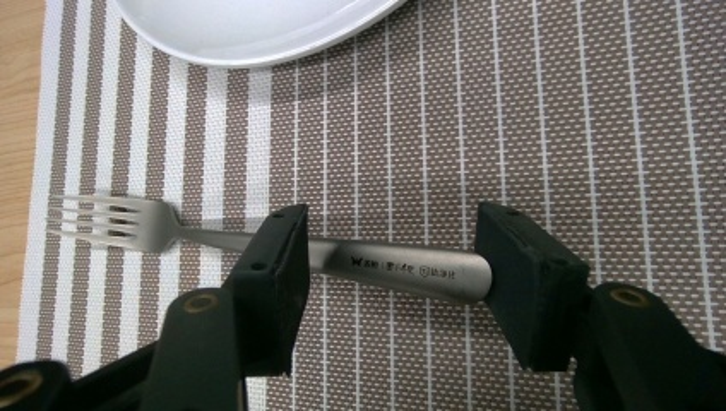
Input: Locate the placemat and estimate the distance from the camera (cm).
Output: 600,129, 11.5 cm
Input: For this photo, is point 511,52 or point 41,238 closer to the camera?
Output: point 511,52
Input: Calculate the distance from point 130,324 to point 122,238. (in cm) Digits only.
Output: 4.0
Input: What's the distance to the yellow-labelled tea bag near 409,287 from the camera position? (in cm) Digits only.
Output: no yellow-labelled tea bag in view
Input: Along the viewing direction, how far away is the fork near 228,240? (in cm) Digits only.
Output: 13.9
